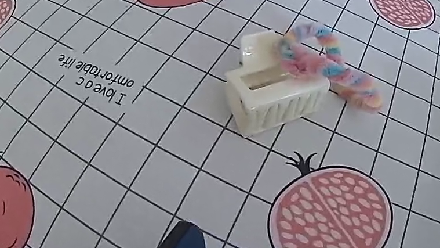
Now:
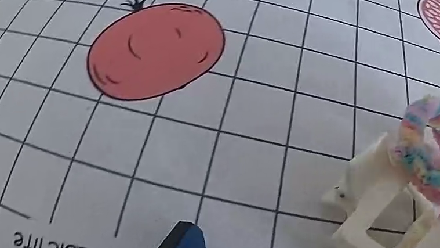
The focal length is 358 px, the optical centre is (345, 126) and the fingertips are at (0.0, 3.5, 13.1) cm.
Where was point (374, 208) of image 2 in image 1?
[251, 69]
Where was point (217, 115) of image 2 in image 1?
[196, 22]
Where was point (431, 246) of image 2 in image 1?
[271, 89]
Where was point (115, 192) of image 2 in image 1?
[125, 45]
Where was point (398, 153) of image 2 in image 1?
[278, 43]
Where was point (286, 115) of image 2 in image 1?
[236, 30]
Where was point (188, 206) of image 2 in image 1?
[160, 59]
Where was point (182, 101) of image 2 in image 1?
[180, 12]
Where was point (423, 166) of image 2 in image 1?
[285, 48]
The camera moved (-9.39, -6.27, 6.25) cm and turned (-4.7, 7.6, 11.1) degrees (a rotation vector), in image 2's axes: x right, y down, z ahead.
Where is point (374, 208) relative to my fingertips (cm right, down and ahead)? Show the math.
Same point in image 1: (251, 69)
Lens distortion: small
With the camera's turn undone = (251, 69) rotated by (4.7, -7.6, -11.1) degrees = (184, 60)
Disparity in x = 184 - 374 = -190 px
Pixels from centre = 184 - 345 = -161 px
Depth = (focal length × move right - pixels from centre × move ahead) / disparity = (358 × (-9.39) - (-161) × 6.25) / (-190) = (-3361.62 - (-1006.25)) / (-190) = -2355.37 / (-190) = 12.4 cm
Right of the camera = (x - centre x) × depth / focal length = (374 - 345) × 12.4 / 358 = 1.0 cm
Down from the camera = (y - centre y) × depth / focal length = (208 - 126) × 12.4 / 358 = 2.8 cm
From the fingertips = (right, down, depth) - fingertips = (1.0, 2.8, 12.4) - (0.0, 3.5, 13.1) = (1.0, -0.7, -0.7) cm
Is that point where the fingertips would close? yes
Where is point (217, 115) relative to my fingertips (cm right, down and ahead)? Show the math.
Same point in image 1: (196, 22)
Lens distortion: too large to triangulate
Depth ≈ 14.6 cm
Right of the camera ≈ -5.5 cm
Down from the camera ≈ -0.5 cm
From the fingertips = (right, down, depth) - fingertips = (-5.5, -0.5, 14.6) - (0.0, 3.5, 13.1) = (-5.5, -4.0, 1.5) cm
Is that point where the fingertips would close? no
